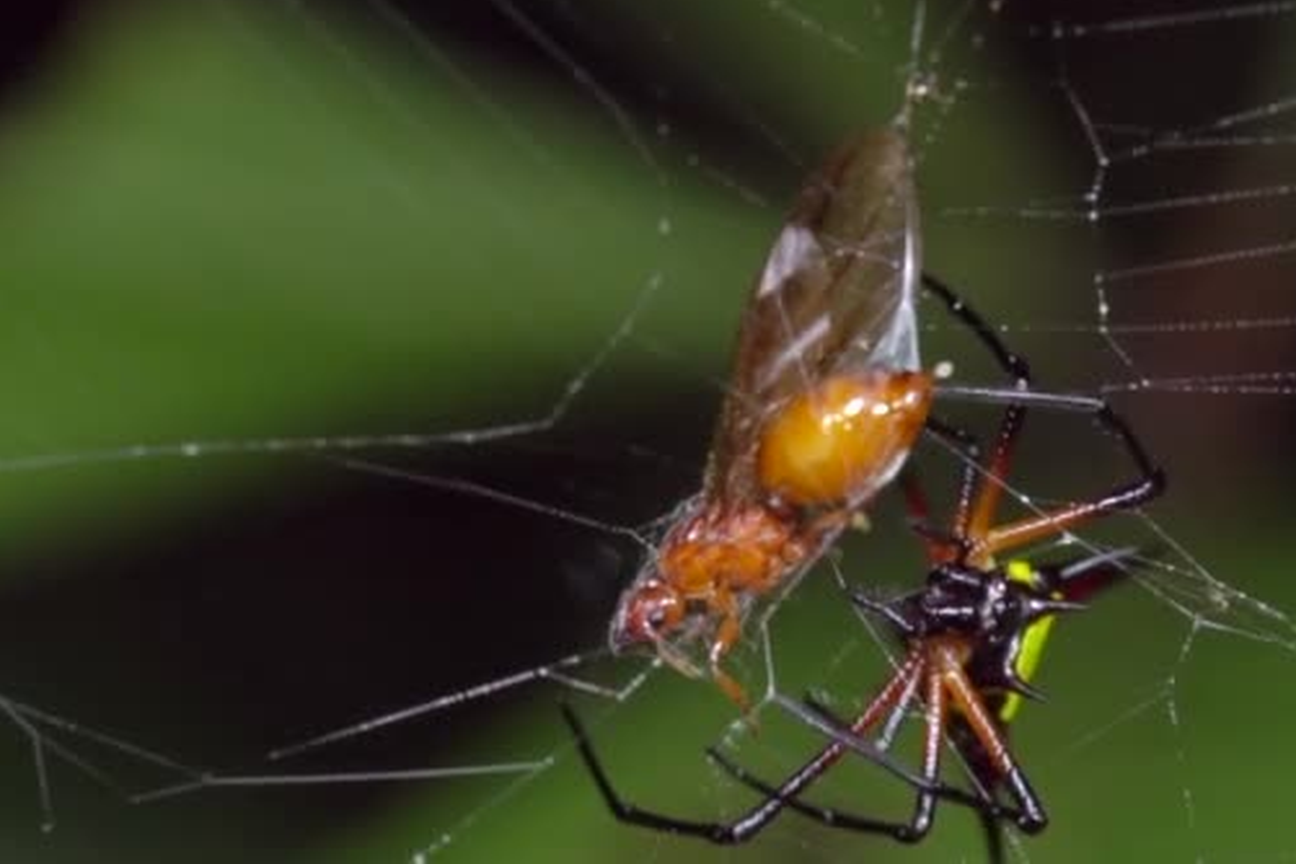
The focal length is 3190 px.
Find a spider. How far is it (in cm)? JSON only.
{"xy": [948, 637], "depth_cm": 8.0}
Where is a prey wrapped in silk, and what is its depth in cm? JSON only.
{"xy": [798, 412], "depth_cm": 7.0}
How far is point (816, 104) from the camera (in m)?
0.09
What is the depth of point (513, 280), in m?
0.09
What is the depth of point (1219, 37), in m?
0.09
